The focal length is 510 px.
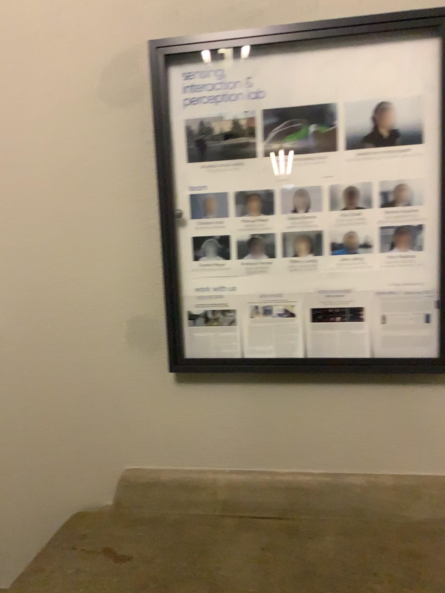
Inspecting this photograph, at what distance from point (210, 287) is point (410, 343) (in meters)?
0.70

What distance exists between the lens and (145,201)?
181cm

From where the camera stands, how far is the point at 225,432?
1.87 m

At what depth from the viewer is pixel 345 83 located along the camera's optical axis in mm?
1638

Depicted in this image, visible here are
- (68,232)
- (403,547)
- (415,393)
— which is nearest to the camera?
(403,547)

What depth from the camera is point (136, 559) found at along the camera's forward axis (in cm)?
161

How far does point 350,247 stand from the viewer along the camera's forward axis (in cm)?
170

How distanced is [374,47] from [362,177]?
404 mm

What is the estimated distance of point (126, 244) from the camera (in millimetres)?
1843

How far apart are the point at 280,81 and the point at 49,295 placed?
1.13m

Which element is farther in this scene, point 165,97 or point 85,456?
point 85,456

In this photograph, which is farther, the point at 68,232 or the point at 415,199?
the point at 68,232

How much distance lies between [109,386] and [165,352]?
0.26 m

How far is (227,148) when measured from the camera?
173cm

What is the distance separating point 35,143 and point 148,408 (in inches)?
41.6

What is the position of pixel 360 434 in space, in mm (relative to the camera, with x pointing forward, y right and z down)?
(1785, 482, 484)

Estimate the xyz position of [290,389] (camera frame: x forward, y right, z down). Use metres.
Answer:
(1.81, 0.24, 0.33)

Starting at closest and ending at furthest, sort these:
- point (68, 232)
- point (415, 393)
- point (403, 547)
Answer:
point (403, 547)
point (415, 393)
point (68, 232)

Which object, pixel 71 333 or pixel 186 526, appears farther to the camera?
pixel 71 333

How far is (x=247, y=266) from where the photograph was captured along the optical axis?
1.77 metres

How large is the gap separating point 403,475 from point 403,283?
67 cm

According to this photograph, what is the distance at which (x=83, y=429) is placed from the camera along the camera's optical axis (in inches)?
77.5

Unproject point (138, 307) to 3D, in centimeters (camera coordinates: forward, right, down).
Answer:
(187, -31, 4)
